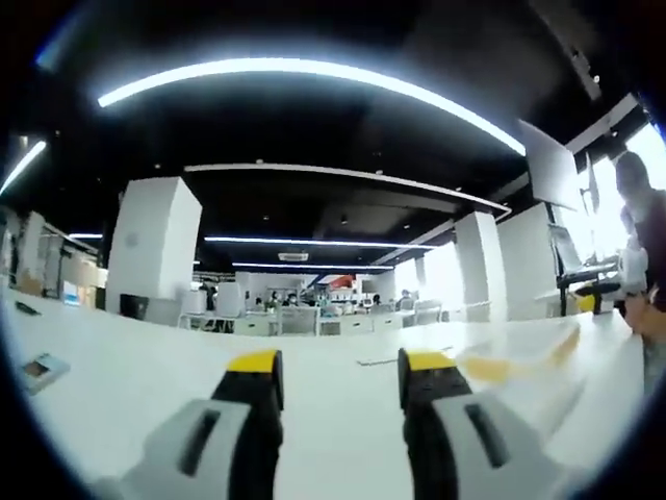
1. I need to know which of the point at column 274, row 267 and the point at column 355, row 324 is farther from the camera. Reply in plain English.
That's the point at column 274, row 267.
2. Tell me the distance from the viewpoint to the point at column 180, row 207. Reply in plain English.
About 8.1 ft from the camera.
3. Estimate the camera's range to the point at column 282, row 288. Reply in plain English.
I'd say 17.5 ft.
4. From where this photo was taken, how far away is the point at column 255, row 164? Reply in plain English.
Approximately 8.0 ft.
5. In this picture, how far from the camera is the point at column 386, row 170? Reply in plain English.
The camera is 10.4 ft from the point at column 386, row 170.
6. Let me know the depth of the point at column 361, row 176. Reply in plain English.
It's about 9.6 ft away.
